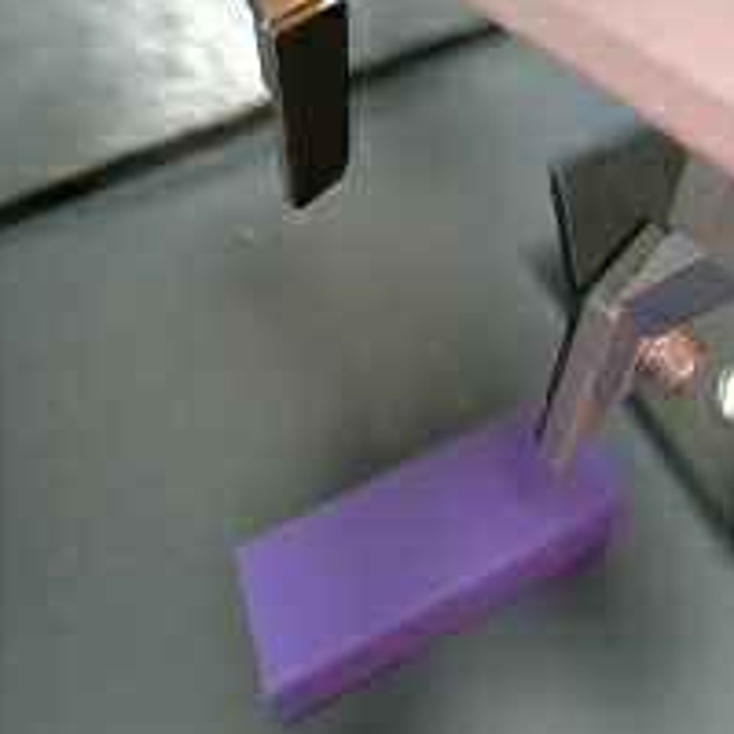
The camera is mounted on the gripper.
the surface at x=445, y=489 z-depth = 155 millimeters
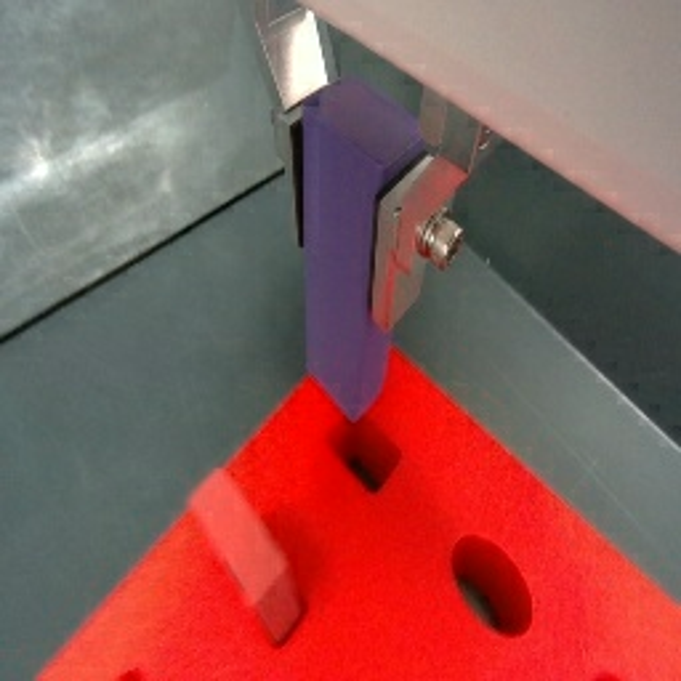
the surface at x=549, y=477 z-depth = 256 millimeters
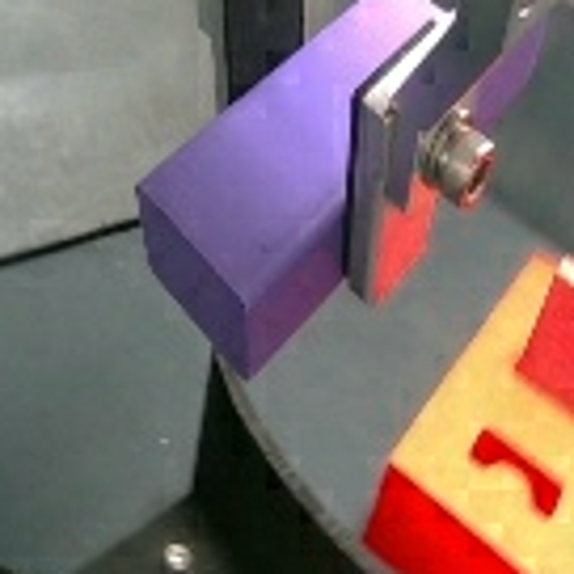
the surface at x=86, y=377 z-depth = 348 millimeters
